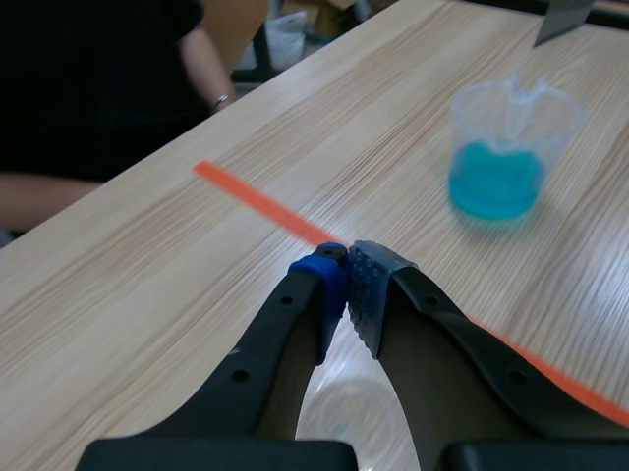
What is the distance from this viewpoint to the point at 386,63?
20.81 inches

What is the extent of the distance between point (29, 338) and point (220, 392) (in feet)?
1.06

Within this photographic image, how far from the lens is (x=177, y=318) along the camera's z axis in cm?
30.3

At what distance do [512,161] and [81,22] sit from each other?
0.57 meters

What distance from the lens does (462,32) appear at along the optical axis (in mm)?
568

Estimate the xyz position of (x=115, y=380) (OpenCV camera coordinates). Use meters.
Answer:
(-0.145, 0.098, 0.275)

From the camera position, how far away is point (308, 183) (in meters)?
0.39

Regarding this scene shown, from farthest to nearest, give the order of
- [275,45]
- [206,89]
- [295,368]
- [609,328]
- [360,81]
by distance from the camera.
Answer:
[275,45], [206,89], [360,81], [609,328], [295,368]

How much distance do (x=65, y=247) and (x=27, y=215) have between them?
0.680 feet

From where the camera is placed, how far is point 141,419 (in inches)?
10.08

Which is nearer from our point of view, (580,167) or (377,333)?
(377,333)

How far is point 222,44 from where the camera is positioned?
1.24 metres

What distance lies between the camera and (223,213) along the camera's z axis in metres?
0.37

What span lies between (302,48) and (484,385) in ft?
6.97

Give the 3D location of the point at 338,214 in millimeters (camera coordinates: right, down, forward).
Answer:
(20, -27, 359)

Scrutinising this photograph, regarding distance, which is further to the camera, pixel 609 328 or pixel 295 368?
pixel 609 328

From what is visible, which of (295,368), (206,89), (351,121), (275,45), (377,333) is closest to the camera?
(295,368)

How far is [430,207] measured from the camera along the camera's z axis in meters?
0.35

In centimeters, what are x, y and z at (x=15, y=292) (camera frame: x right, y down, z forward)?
(-26.3, 4.3, 33.3)

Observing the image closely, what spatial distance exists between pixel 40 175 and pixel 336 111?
422mm

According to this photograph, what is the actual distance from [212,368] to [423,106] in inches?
14.58

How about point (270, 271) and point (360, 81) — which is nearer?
point (270, 271)

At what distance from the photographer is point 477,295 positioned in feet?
0.96
